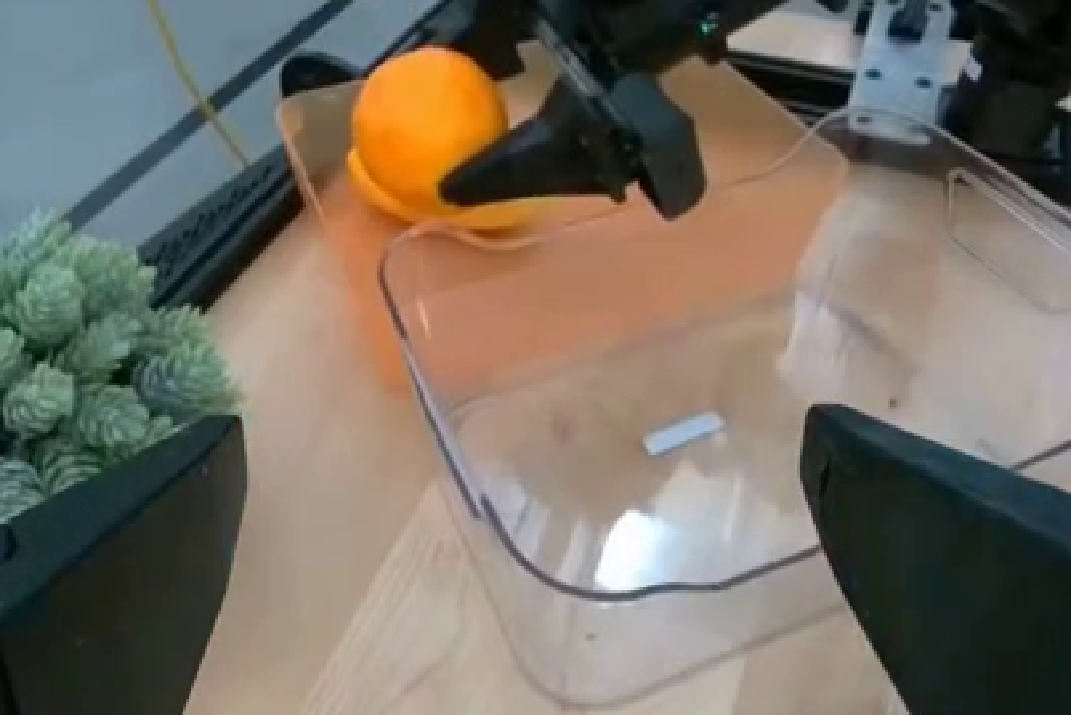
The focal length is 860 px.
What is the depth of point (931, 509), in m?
0.08
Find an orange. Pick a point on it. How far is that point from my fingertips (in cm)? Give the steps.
Where the fingertips would meet: pixel (520, 437), depth ≈ 11.0 cm
Orange: pixel (429, 118), depth ≈ 36.6 cm
Forward = object depth - fingertip depth = 36.6 - 11.0 = 25.6 cm
Right of the fingertips ≈ -1.5 cm
Down from the fingertips ≈ -9.1 cm
Distance = √(forward² + right² + down²) = √(25.6² + (-1.5)² + (-9.1)²) = 27.2 cm
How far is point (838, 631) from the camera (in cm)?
31.8
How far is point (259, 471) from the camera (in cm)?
38.5
